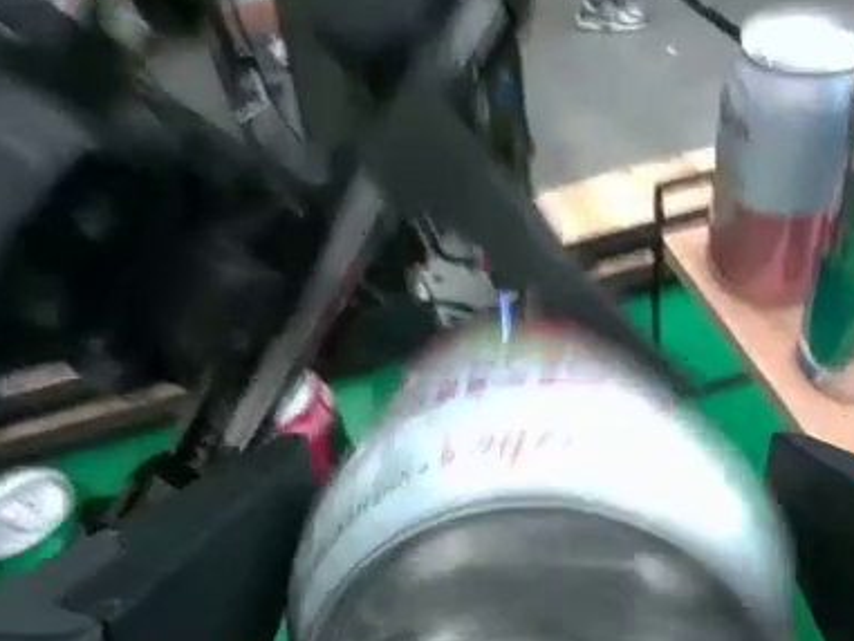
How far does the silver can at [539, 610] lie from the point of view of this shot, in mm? 73 mm
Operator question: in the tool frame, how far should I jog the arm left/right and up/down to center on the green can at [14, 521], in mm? left 248 mm, down 155 mm
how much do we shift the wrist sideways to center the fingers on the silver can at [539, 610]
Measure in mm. left 5 mm
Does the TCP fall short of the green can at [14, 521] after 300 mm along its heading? no
